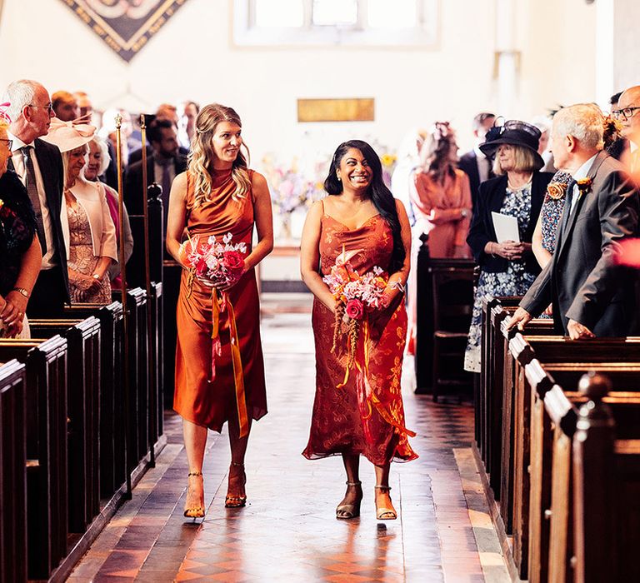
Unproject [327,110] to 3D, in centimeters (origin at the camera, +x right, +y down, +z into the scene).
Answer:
(12, -265, 1700)

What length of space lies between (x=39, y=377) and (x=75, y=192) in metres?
2.81

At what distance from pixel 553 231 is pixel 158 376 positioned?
2438 millimetres

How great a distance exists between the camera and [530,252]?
22.4ft

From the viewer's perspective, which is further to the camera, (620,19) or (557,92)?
(557,92)

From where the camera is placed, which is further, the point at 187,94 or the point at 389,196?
the point at 187,94

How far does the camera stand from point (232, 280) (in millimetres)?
5203

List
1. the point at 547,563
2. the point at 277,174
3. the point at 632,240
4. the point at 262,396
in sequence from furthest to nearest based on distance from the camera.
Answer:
the point at 277,174, the point at 262,396, the point at 632,240, the point at 547,563

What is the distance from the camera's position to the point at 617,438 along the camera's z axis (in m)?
3.24

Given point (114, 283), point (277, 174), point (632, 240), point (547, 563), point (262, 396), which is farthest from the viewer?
point (277, 174)

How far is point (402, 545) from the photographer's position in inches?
191

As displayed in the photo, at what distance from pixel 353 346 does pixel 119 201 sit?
1.32m

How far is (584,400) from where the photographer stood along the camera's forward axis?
3.62 meters

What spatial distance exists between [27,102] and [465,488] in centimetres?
283

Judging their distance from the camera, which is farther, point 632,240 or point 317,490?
point 317,490

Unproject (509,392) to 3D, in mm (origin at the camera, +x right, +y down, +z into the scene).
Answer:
(769, 410, 4719)

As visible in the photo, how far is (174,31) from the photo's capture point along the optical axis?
17.2m

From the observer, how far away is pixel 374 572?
4457mm

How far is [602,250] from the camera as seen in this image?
15.1 feet

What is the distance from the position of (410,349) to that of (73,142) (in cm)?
524

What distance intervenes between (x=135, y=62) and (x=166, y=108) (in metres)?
8.92

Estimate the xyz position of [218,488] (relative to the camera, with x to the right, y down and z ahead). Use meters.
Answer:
(-0.51, 1.00, 5.89)

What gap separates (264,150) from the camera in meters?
17.0
